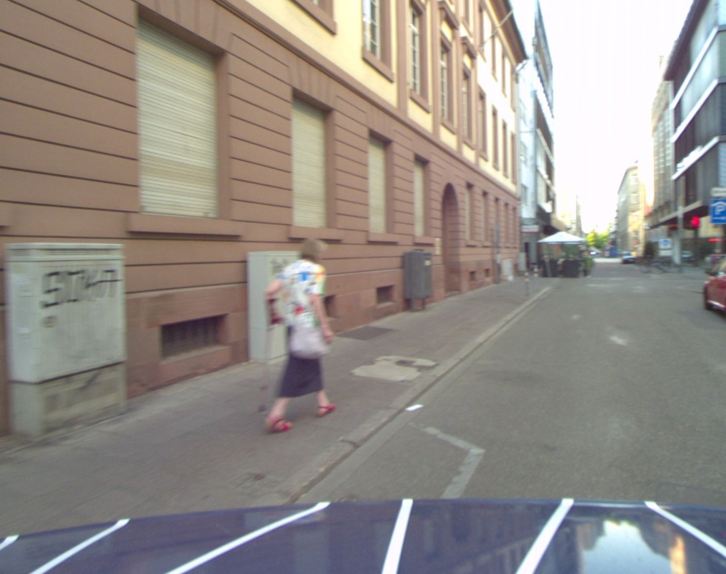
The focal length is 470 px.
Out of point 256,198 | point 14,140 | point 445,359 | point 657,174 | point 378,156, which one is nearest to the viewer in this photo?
point 14,140

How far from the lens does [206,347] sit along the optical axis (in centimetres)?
614

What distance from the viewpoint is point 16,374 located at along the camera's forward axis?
3.83 m

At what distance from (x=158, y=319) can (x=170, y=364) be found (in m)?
0.65

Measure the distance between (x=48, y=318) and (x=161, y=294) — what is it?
142 cm

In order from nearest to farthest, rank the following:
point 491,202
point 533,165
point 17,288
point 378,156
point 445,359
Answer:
point 17,288
point 445,359
point 378,156
point 491,202
point 533,165

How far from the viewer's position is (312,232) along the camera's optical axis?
8.27 metres

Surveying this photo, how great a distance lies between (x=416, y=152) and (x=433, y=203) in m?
1.58

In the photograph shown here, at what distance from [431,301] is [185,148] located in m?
7.23

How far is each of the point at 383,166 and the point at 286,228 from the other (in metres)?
4.39

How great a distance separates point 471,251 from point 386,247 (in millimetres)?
7981

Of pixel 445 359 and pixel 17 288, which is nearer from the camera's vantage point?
pixel 17 288

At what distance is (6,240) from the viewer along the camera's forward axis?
4065 millimetres

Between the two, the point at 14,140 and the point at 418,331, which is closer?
the point at 14,140

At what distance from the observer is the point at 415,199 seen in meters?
11.7

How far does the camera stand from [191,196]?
5.90m

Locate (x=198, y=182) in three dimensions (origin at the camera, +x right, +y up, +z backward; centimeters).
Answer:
(-200, 131, -607)

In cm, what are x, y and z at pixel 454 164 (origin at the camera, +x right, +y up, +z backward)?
(316, 410, -1544)

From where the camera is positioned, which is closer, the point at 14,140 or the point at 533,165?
the point at 14,140

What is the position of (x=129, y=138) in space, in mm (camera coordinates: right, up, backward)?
(-2296, 1491, -4917)

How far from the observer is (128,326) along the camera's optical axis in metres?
4.96

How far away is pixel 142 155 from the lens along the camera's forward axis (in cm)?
535

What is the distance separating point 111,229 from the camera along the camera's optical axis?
15.8 ft
